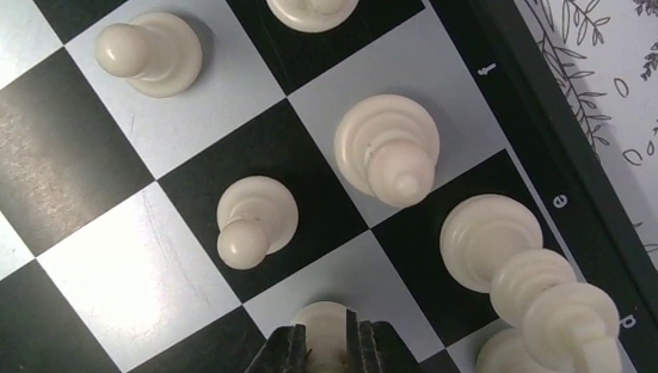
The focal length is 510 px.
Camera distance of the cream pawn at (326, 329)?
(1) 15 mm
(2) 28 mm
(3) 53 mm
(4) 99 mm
4
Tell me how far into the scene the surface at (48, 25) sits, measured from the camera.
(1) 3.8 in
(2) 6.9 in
1
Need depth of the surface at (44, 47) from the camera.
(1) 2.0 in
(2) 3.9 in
2
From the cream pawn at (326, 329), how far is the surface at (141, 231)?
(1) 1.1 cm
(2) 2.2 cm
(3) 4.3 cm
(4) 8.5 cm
3
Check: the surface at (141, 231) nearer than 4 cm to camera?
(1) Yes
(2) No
2
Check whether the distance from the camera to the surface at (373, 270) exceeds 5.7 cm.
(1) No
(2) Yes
2
